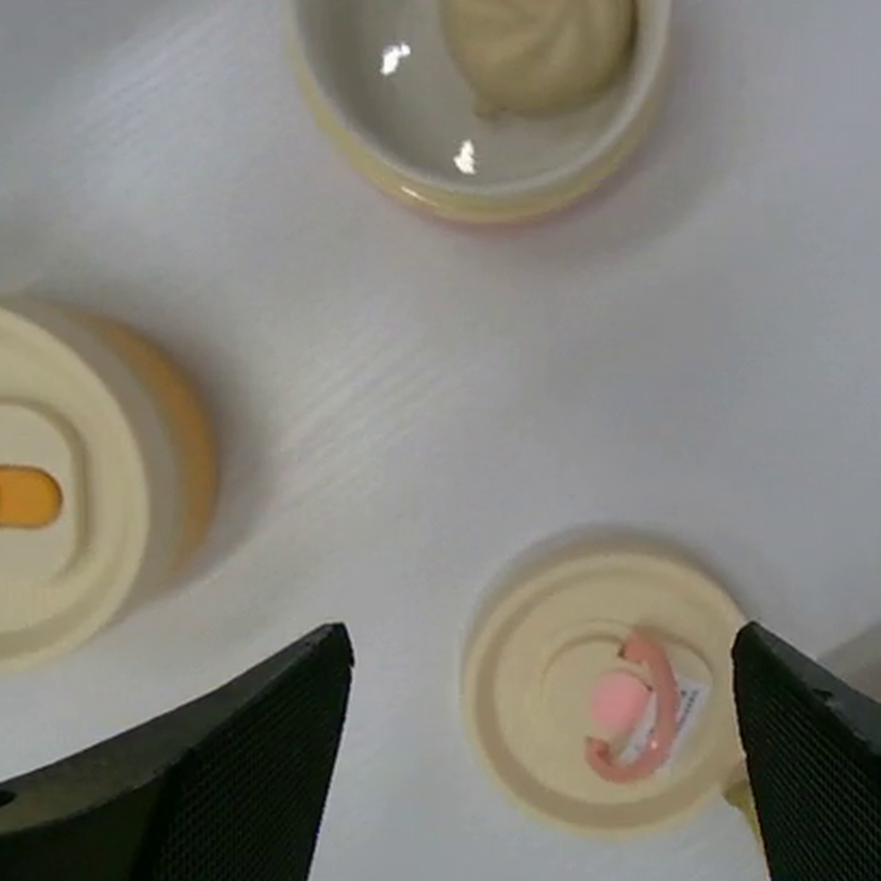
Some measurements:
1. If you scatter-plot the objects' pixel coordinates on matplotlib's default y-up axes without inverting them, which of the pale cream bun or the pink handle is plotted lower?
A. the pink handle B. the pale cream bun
B.
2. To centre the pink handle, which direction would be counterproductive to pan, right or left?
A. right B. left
B.
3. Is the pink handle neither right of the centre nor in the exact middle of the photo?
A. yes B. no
B.
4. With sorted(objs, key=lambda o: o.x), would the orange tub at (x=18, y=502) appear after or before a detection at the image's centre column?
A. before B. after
A.
